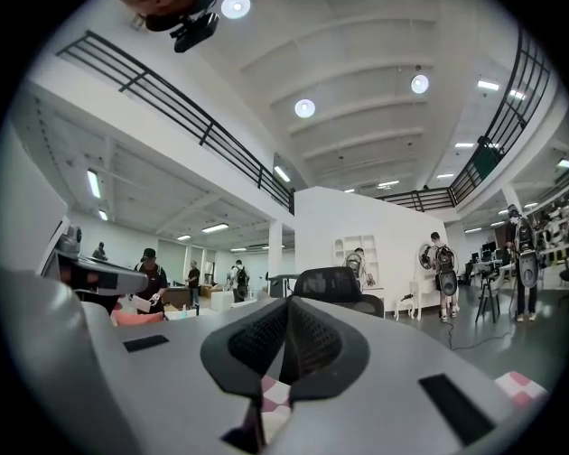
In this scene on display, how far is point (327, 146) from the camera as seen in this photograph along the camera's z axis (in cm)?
567.2

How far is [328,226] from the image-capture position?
371.7 centimetres

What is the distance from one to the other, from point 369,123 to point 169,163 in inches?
263.47

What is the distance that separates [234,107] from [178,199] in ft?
8.984

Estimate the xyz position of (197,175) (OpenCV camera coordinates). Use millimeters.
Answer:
(-1275, -761, 1750)

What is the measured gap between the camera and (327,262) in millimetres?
3414

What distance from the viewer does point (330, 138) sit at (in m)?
5.258

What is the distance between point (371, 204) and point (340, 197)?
89.5 centimetres

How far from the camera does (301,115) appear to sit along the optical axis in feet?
10.634

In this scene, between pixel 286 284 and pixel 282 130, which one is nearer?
pixel 286 284

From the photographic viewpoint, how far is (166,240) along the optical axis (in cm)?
520.2

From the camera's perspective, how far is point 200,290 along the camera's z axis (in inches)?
229.47

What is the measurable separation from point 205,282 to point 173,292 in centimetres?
287.1

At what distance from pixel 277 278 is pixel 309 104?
4.419 metres

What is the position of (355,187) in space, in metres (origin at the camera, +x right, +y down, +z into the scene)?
(4.457, -2.561, 7.846)

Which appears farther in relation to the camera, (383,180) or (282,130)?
(383,180)

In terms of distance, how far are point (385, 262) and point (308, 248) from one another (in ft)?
6.640

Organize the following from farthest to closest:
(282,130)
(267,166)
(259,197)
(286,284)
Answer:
1. (282,130)
2. (267,166)
3. (259,197)
4. (286,284)

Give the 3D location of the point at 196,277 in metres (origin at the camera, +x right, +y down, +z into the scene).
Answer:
(-3.148, 1.769, 4.245)

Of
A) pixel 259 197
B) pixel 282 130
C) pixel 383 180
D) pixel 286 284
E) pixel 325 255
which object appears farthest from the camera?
pixel 383 180

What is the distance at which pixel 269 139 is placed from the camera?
404.0cm

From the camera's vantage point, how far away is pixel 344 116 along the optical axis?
4188 millimetres

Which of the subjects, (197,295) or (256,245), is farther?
(256,245)
